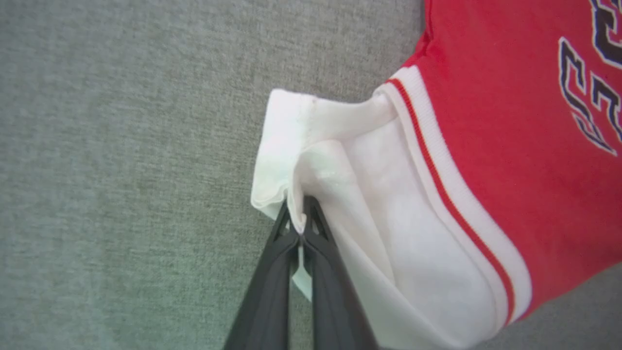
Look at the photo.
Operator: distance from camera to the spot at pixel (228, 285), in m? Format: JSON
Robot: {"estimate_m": 0.095}
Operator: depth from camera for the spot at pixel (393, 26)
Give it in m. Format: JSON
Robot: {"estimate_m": 0.106}
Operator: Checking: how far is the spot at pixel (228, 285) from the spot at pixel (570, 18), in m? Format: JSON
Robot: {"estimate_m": 0.233}
